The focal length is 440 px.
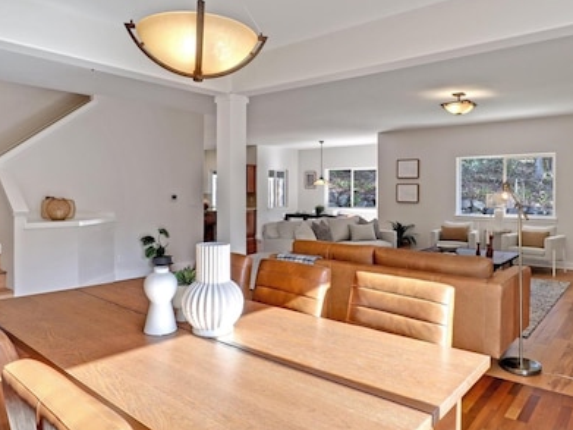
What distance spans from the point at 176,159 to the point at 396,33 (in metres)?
4.72

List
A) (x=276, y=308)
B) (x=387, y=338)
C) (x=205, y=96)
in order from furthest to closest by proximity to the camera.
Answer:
1. (x=205, y=96)
2. (x=276, y=308)
3. (x=387, y=338)

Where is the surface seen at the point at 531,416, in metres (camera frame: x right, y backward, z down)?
(1.43, -2.58, 1.17)

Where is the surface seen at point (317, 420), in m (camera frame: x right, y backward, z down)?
(0.08, -1.15, 0.52)

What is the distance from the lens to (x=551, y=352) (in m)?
3.55

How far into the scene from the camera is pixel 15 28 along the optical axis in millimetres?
3229

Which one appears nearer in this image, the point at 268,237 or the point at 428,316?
the point at 428,316

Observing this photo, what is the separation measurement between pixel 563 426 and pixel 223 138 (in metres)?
3.83

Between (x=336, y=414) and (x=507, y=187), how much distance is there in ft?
10.5

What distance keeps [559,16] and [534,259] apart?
17.0 feet

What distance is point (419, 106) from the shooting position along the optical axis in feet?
20.8

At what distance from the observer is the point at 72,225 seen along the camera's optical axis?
5.44m

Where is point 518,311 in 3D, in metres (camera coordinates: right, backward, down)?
(1.88, -3.54, 0.78)

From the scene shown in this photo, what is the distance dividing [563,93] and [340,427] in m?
5.67

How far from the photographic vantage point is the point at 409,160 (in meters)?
8.79

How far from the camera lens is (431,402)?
3.98 feet

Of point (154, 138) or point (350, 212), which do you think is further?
point (350, 212)

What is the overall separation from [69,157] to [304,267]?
16.3 feet

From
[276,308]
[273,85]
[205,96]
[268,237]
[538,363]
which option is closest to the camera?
[276,308]

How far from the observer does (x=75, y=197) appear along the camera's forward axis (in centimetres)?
621

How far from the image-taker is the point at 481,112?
6.66 m

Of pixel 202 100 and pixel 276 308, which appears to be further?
pixel 202 100

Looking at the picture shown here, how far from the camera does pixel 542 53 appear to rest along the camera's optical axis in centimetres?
378
